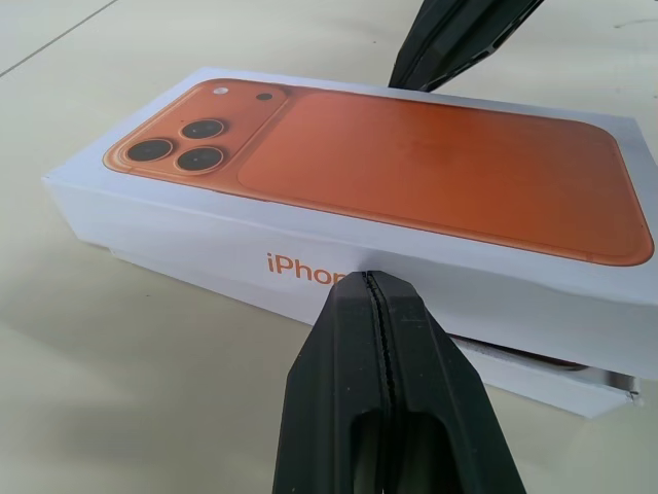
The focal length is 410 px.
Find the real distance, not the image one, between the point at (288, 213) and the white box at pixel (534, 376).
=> about 79 mm
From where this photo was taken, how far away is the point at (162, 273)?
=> about 144 mm
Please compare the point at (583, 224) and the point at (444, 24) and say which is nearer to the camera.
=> the point at (583, 224)
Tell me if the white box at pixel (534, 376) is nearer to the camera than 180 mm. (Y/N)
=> Y
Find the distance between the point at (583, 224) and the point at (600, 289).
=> about 21 mm
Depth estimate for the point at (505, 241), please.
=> about 96 mm
